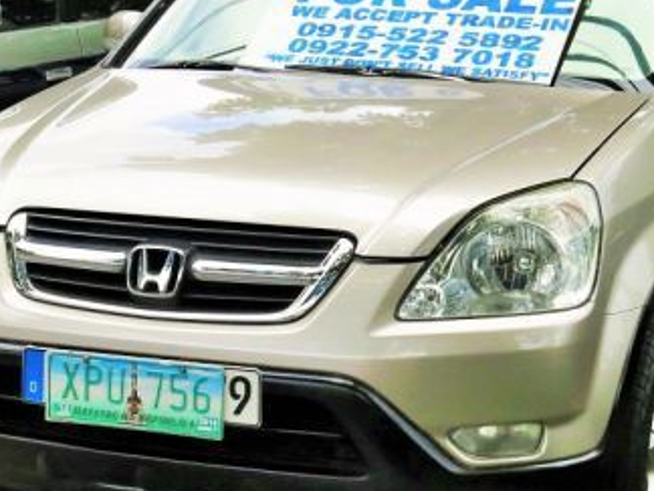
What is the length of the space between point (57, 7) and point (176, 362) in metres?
2.95

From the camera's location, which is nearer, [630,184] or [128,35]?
[630,184]

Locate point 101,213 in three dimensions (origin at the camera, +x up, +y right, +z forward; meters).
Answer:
(0.07, -0.47, 3.32)

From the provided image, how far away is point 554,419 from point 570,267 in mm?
311

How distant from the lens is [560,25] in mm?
4022

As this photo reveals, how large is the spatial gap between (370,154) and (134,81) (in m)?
0.99

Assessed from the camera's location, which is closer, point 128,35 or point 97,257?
point 97,257

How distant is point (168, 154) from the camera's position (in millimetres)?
3458

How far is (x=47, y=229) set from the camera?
3396 mm

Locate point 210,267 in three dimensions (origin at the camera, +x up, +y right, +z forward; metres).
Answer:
(-0.04, -0.24, 3.21)

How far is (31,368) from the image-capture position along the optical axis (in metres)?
3.30

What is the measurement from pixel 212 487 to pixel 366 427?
352mm

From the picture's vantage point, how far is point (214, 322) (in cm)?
319

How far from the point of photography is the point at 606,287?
3.25m

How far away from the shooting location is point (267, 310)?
10.5 ft

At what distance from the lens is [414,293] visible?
3133mm

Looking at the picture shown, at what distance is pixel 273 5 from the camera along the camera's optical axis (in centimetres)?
434

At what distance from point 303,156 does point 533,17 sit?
96 cm

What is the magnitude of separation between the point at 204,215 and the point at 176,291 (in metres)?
0.17

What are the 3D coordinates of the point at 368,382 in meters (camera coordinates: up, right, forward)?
(-0.27, 0.08, 3.07)
